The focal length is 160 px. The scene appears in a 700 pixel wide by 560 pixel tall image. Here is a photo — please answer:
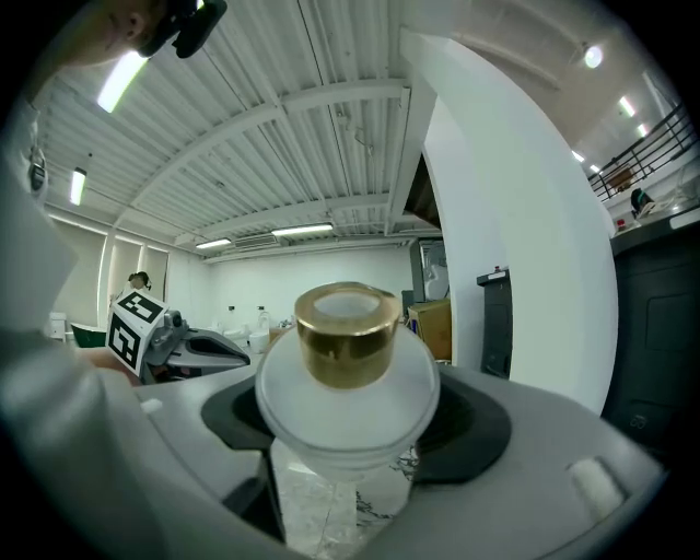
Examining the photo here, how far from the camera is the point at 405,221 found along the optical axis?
118.19 inches

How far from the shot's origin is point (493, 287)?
75.0 centimetres

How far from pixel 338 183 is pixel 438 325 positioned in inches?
88.65

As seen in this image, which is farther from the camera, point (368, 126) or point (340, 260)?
point (340, 260)

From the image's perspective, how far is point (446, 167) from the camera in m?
1.193

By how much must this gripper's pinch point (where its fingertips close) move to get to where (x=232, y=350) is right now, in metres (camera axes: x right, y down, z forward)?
(-0.162, 0.050, 0.090)

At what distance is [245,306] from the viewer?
13.608 ft

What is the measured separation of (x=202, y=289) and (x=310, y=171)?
15.459 feet

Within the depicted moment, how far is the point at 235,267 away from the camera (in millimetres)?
4320

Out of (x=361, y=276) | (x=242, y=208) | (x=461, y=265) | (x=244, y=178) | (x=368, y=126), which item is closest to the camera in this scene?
(x=461, y=265)

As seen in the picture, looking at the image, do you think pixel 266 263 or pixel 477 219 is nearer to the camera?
pixel 477 219

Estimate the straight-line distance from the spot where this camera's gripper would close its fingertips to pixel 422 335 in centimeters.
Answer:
130.5

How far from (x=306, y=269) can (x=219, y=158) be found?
9.834ft

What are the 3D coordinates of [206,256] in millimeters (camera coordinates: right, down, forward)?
(-4422, -687, 4087)

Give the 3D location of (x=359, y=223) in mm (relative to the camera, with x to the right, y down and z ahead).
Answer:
(186, -1152, 3333)

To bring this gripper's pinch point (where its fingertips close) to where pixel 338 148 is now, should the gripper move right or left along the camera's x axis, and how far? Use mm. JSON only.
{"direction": "left", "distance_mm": 130}

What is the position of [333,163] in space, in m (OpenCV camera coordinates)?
(-0.222, -1.477, 1.852)

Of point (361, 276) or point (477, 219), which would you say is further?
point (361, 276)

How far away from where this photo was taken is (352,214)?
3134 mm

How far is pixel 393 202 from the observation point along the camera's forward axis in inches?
92.31

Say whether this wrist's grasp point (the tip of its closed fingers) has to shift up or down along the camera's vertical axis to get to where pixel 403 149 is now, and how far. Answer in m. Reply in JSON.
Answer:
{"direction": "up", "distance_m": 1.349}

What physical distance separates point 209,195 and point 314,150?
1.866m

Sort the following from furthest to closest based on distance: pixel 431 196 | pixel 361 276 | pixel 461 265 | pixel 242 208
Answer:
pixel 361 276
pixel 242 208
pixel 431 196
pixel 461 265

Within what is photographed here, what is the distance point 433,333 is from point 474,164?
63.54 inches

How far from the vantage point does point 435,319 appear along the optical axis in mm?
1193

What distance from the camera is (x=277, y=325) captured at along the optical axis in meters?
3.917

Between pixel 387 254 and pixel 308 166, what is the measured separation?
2711mm
